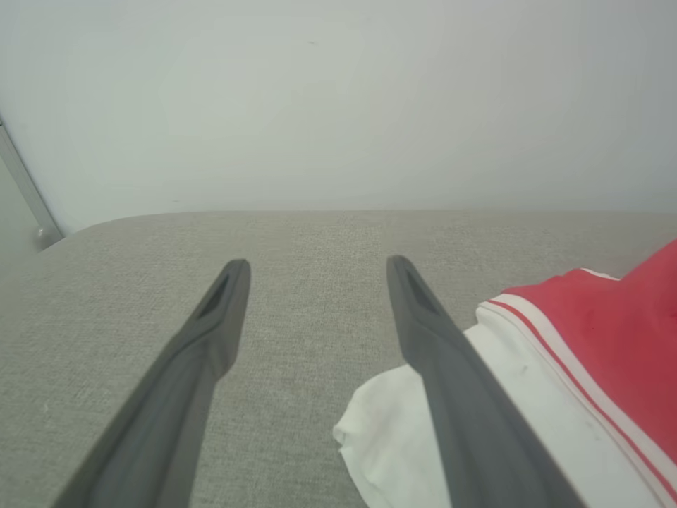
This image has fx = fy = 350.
Under 920 mm from the camera, the spot at 109,66?
Answer:
Yes
Which object has the greater depth, the spot at 460,371 or the spot at 416,146? Reply in plain English.
Answer:
Of the spot at 460,371 and the spot at 416,146, the camera is farther from the spot at 416,146.
How far is the spot at 240,88 from the spot at 109,66 (millimeters)? A rough figure will do. Reply in plain English.
Answer:
The actual distance between the spot at 240,88 and the spot at 109,66 is close to 201 mm.
How far from the spot at 416,146 is the spot at 197,180 (millimeters)? A rough figure will do. Reply in plain English.
Answer:
A straight line from the spot at 197,180 to the spot at 416,146 would be 360 mm long.
Is the distance from the camera to the spot at 197,180 greater than the distance to the spot at 616,51?
Answer:
Yes
Please report the distance between the lens and the spot at 240,88. Report lengths in millimeters. A rough figure will do. Reply in plain English.
Answer:
From the look of it, the spot at 240,88 is 485 mm from the camera.
